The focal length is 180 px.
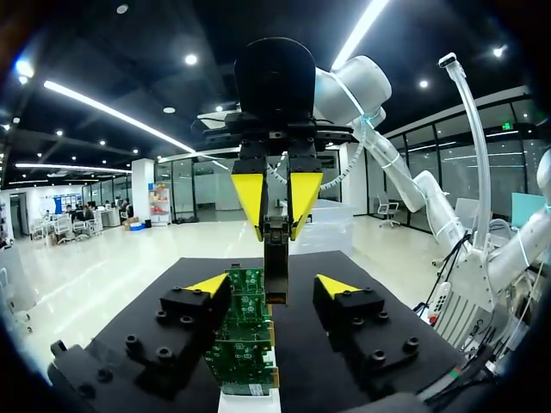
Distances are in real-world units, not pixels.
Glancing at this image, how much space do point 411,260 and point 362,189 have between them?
346.3 centimetres

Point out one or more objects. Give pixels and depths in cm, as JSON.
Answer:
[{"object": "optical module", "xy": [275, 259], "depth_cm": 10.1}]

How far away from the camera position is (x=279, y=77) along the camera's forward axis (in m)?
0.125

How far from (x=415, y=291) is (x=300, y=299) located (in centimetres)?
181.1

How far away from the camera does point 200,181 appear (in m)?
5.432

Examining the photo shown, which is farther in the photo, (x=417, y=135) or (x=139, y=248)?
(x=417, y=135)

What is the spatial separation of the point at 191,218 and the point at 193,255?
285.8 cm

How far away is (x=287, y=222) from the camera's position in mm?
109

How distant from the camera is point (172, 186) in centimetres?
528.7

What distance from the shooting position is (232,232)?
4.213m

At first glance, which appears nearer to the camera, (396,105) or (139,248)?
(396,105)

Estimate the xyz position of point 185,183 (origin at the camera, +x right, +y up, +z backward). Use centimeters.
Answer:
(-299.4, 84.1, -534.5)

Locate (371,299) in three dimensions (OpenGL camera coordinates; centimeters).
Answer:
(4.3, -4.2, -6.8)

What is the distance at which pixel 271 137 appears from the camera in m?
0.150

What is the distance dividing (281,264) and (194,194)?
596.1 cm

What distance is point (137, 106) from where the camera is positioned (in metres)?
2.194

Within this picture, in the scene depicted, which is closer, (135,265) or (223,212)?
(135,265)

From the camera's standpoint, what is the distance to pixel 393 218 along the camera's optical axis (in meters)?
4.420
